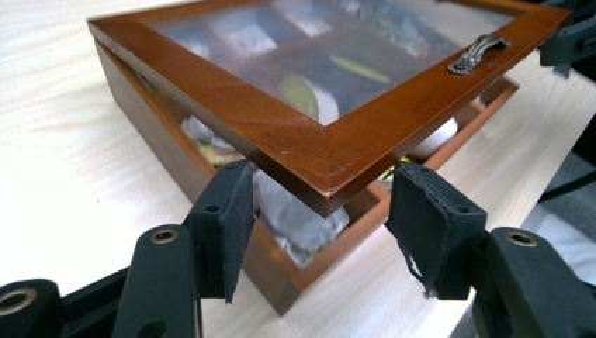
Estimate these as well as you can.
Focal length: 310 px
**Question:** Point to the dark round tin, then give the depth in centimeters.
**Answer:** not in frame

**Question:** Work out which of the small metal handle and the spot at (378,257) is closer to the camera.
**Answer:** the small metal handle

